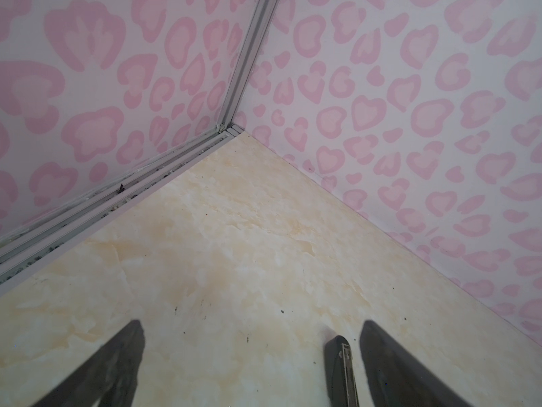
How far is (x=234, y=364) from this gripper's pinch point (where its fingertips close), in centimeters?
20.8

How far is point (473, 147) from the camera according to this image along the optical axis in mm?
511

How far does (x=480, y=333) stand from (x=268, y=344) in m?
0.520

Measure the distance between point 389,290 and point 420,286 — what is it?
11.3 centimetres

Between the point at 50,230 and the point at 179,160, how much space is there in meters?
0.245

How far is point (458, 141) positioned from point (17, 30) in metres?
0.693

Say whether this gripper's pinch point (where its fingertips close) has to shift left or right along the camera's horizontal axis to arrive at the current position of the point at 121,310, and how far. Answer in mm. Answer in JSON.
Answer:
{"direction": "left", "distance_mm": 154}

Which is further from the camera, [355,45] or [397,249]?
[397,249]

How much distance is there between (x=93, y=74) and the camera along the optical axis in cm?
25.3

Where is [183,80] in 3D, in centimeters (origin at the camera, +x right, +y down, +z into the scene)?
(-16.4, -21.2, 40.6)

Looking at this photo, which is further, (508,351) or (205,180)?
(508,351)

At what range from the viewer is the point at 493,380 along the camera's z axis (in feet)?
1.508

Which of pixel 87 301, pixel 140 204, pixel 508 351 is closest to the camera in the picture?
pixel 87 301

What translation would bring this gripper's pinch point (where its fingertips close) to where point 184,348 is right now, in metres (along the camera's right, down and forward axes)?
(-0.086, 0.098, 0.149)

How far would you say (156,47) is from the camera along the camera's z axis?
1.027ft

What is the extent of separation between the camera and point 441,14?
0.434 metres

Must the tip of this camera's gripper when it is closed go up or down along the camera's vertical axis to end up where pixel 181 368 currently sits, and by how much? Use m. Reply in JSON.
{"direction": "down", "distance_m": 0.111}

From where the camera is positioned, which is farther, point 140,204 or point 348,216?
point 348,216

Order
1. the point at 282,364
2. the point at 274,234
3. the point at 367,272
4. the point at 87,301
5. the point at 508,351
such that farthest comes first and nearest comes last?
the point at 508,351, the point at 367,272, the point at 274,234, the point at 282,364, the point at 87,301

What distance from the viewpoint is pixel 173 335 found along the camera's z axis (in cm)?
24.5

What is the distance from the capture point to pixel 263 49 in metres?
0.544

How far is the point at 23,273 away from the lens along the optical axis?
214mm

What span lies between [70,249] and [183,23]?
336 mm

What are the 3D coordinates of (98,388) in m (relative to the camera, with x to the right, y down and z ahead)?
(-0.052, 0.052, 0.064)

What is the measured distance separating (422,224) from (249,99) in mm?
540

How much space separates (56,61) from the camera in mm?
212

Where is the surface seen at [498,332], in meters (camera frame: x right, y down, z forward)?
(0.514, 0.274, 0.571)
